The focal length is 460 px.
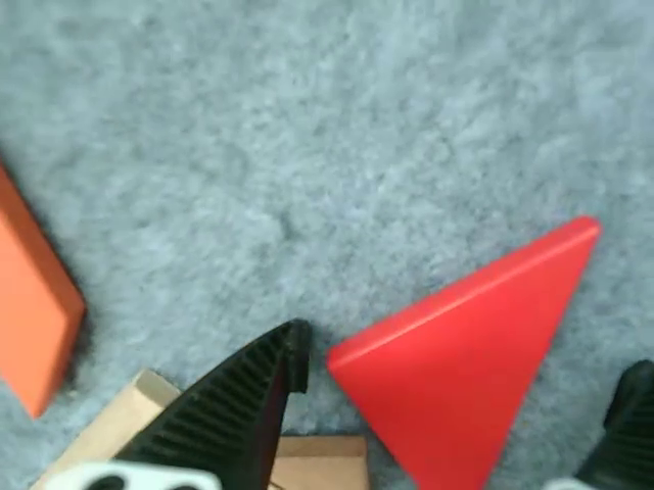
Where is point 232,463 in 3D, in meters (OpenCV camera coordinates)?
(-0.018, 0.037, 0.079)

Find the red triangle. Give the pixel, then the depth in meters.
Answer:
(460, 337), 0.105 meters

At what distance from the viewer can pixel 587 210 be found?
10.2cm

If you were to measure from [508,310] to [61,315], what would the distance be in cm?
10.4

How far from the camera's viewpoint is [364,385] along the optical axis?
0.11 m

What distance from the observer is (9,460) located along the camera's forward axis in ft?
0.47

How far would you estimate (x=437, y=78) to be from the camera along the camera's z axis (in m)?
0.09

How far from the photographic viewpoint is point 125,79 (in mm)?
98

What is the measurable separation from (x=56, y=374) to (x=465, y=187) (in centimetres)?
11.2

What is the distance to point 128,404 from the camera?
0.12 meters

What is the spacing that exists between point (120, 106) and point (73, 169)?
20mm

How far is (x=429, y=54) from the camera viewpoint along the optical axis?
9.2cm

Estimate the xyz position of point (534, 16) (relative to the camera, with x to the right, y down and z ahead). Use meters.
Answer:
(0.037, -0.044, 0.088)

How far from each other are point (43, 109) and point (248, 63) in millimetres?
47

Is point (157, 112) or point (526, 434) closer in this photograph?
point (157, 112)

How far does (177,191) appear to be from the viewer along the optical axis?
0.11m
